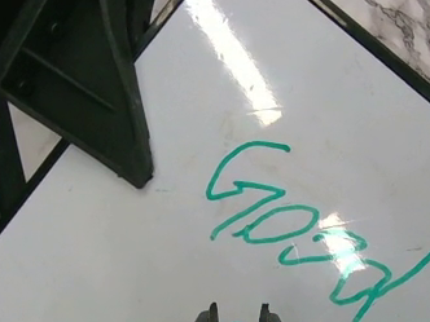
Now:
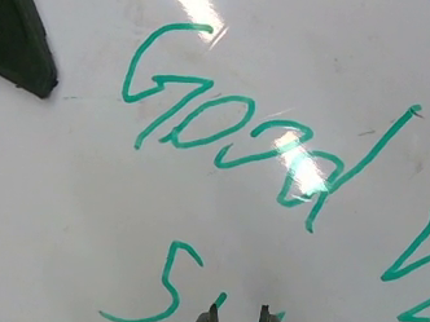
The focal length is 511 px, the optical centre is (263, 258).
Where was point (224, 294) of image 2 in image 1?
out of view
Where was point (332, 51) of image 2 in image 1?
[390, 178]
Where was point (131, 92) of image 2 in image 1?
[214, 192]
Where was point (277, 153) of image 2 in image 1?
[334, 257]
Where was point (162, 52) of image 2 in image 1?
[245, 162]
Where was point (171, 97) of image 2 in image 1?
[247, 200]
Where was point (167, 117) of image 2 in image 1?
[242, 215]
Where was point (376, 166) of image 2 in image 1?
[420, 278]
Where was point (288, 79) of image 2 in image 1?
[350, 197]
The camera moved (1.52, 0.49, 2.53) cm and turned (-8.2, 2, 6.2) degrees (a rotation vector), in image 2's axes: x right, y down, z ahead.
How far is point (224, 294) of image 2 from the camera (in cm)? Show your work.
In image 1: out of view, so can't triangulate
Estimated depth: about 19.8 cm
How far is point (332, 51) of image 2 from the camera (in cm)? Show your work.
In image 1: (390, 178)
Lens distortion: small
With the camera's turn undone = (390, 178) rotated by (8.2, -2, -6.2) degrees = (362, 89)
Parallax in y = 89 - 51 = 38 px
Pixels from centre = 89 - 258 = -169 px
Depth = (focal length * move down - pixels from centre * move ahead) / parallax = (511 * 0.49 - (-169) * 2.53) / 38 = (250.39 - (-427.57)) / 38 = 677.96 / 38 = 17.8 cm
